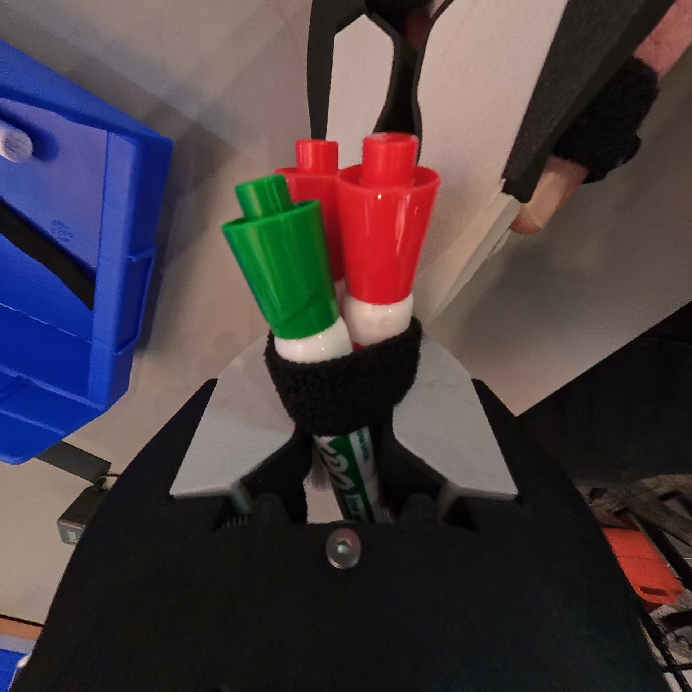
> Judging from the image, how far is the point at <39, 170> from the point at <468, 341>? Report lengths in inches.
12 inches
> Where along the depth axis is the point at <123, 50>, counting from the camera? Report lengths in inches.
6 inches
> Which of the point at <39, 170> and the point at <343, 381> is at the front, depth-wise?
The point at <343, 381>
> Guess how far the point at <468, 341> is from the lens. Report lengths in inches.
9 inches
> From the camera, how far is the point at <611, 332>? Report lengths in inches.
9 inches
